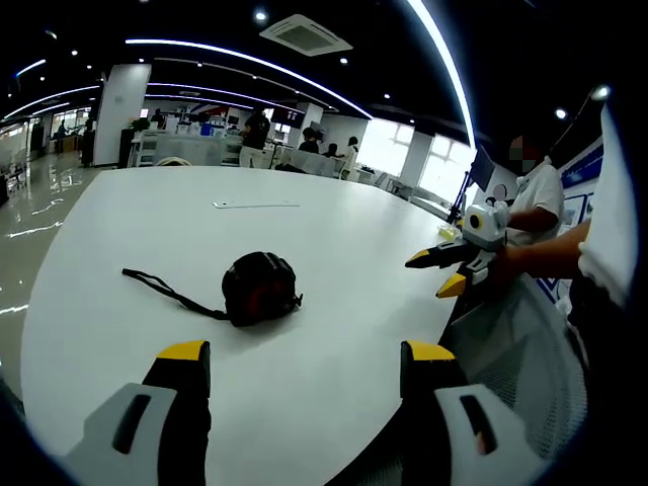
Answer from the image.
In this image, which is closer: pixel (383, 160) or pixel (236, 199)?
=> pixel (236, 199)
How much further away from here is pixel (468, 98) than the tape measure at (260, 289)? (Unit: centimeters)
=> 214 cm
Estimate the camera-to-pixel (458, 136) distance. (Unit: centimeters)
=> 434 cm
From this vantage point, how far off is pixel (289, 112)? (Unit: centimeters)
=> 334 cm
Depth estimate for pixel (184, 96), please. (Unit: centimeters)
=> 461 cm
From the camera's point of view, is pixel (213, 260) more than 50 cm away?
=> no
